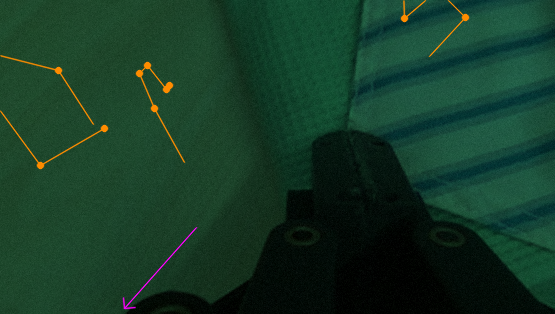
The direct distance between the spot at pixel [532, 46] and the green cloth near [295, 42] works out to 7 centimetres.
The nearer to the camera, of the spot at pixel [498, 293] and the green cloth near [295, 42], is the spot at pixel [498, 293].
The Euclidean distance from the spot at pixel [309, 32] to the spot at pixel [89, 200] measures 8 centimetres.
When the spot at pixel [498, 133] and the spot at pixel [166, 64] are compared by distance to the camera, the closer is the spot at pixel [498, 133].
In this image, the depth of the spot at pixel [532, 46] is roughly 11 centimetres.
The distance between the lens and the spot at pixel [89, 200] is 12 centimetres.
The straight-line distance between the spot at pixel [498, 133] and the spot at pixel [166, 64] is 10 centimetres.
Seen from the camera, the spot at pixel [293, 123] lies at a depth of 10 centimetres.
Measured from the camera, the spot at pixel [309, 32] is 10 centimetres away.
